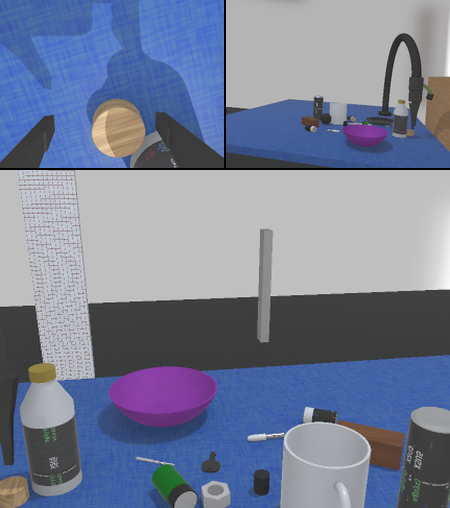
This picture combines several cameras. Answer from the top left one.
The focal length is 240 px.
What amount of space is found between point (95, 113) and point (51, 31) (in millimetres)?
66

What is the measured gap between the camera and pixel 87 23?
163mm

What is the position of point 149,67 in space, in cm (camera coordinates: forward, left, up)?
(17.2, -2.6, 1.2)

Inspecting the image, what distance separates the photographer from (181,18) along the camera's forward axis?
0.540 feet

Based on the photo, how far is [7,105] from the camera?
17.5 centimetres

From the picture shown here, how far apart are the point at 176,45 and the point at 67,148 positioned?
0.367ft

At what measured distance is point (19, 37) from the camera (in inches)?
6.43

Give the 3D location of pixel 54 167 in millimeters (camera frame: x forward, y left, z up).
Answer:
(188, 45, -66)

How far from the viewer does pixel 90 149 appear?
18.5 cm

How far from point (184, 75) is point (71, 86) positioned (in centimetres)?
8.1

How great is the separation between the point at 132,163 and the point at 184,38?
9.8 centimetres

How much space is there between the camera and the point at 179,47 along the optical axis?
169 millimetres

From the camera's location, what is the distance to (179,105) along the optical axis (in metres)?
0.179

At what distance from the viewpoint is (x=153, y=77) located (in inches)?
6.84

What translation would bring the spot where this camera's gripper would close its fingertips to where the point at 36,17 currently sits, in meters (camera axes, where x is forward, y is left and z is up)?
(0.017, 0.047, 0.068)

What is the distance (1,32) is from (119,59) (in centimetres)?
8.4

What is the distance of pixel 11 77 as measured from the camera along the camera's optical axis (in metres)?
0.170

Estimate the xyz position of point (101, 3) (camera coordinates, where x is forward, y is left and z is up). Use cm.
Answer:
(16.0, 0.7, 5.4)
